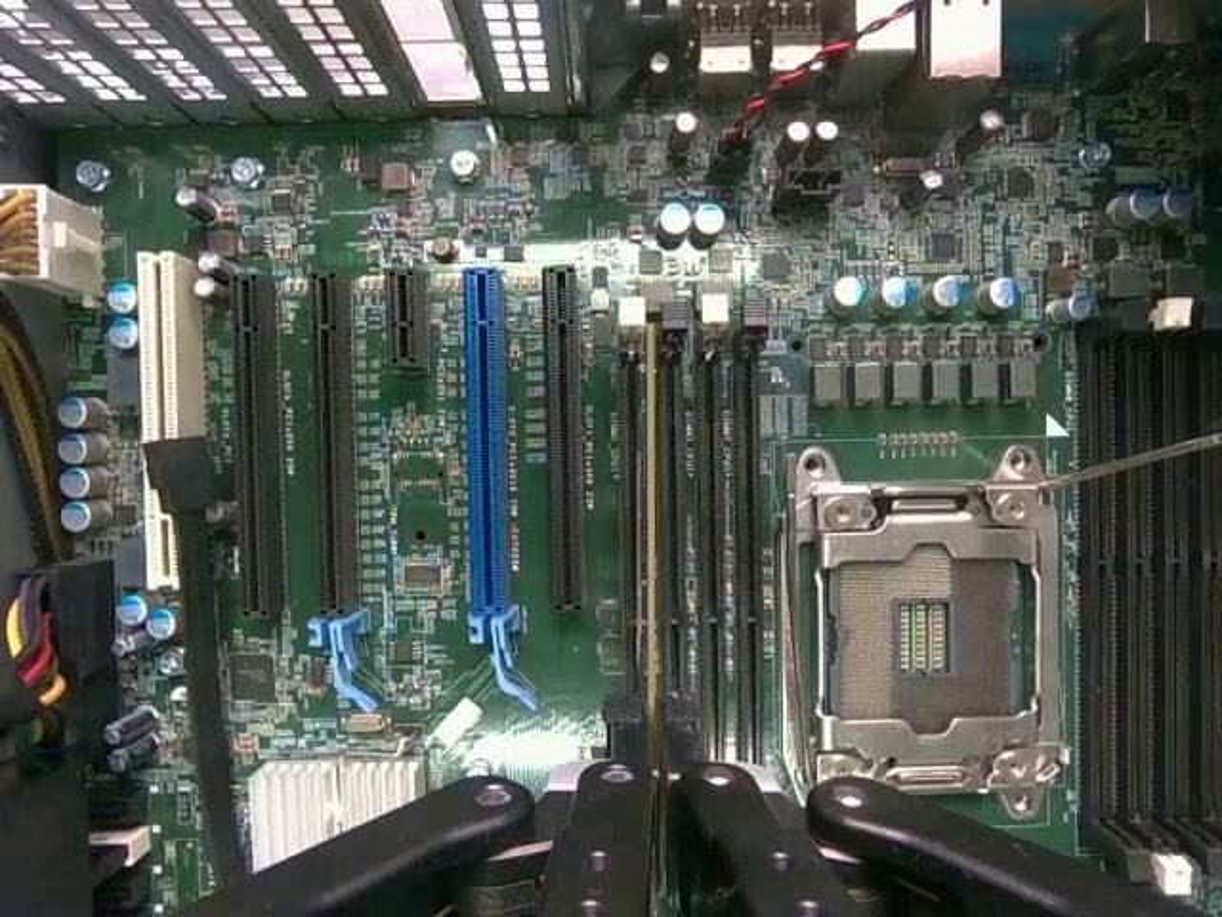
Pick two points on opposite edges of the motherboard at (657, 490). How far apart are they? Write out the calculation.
Real size ≈ 27.2 cm
Edges: (65, 523), (1074, 468)
Apparent size = sqrt((1074 - 65)^2 + (523 - 468)^2) = 1010 px
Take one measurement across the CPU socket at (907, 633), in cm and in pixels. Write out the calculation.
Real size ≈ 7.0 cm
Edges: (804, 634), (1058, 632)
Apparent size = sqrt((1058 - 804)^2 + (634 - 632)^2) = 254 px
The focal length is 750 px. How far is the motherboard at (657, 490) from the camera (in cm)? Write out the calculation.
Distance from the camera = focal length * real size / apparent size = 750 * 27.2 / 1010 = 20.2 cm
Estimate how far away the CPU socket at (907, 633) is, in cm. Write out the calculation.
Distance from the camera = focal length * real size / apparent size = 750 * 7.0 / 254 = 20.7 cm
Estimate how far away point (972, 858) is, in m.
0.09
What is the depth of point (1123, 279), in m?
0.20
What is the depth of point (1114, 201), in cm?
20.3
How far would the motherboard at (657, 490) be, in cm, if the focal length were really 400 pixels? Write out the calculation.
Distance from the camera = focal length * real size / apparent size = 400 * 27.2 / 1010 = 10.8 cm
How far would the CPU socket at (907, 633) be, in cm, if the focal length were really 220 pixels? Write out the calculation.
Distance from the camera = focal length * real size / apparent size = 220 * 7.0 / 254 = 6.1 cm
